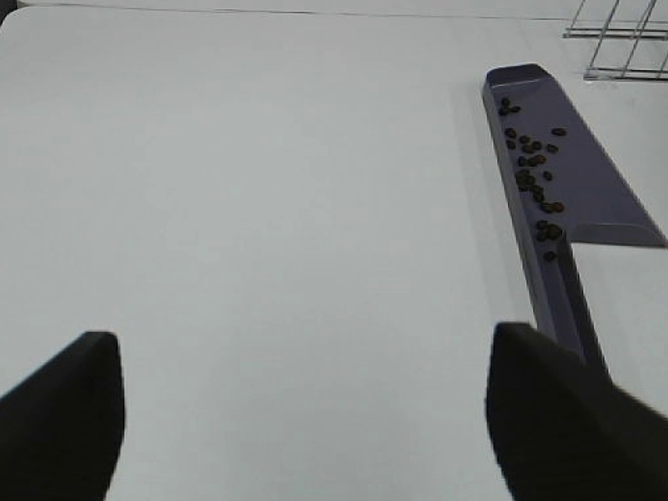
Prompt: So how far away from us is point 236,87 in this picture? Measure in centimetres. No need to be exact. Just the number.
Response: 54

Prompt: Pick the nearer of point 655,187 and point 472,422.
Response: point 472,422

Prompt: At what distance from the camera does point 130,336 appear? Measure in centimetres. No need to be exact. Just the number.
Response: 39

